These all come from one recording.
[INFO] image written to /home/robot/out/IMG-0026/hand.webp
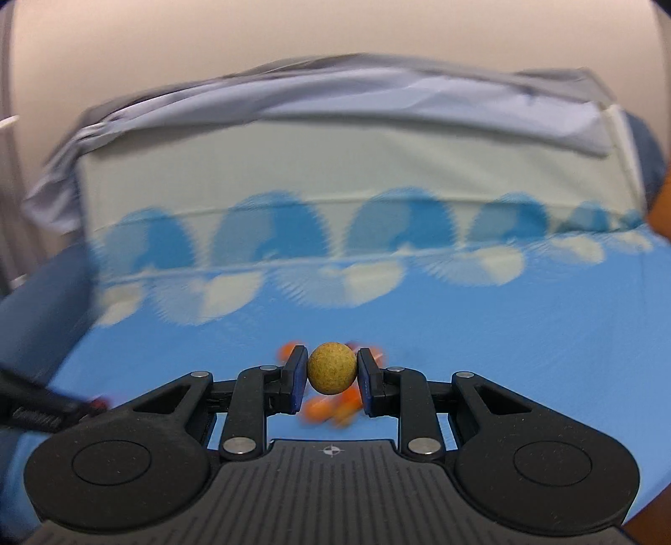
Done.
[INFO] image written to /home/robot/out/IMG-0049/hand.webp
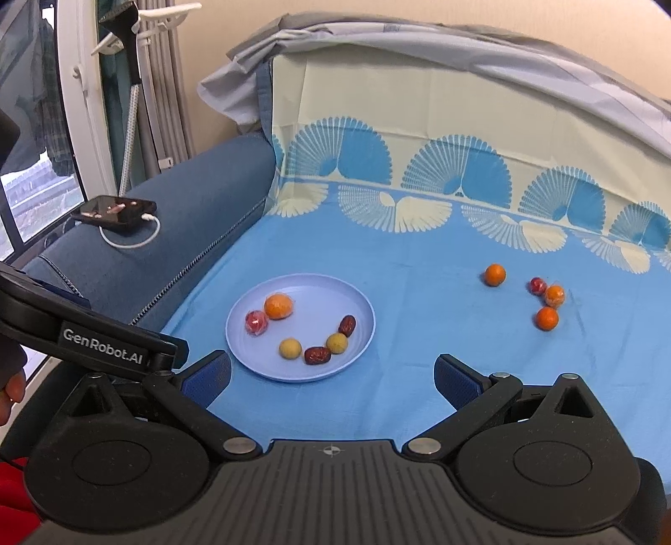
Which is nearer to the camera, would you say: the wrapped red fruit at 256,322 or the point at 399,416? point at 399,416
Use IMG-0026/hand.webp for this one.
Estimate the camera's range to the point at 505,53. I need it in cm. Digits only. 64.0
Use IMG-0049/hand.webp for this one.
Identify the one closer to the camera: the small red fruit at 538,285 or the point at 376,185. small red fruit at 538,285
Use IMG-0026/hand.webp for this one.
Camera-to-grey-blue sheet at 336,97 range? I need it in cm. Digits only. 58.8
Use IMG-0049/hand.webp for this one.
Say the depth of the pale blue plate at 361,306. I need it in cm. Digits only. 44.1
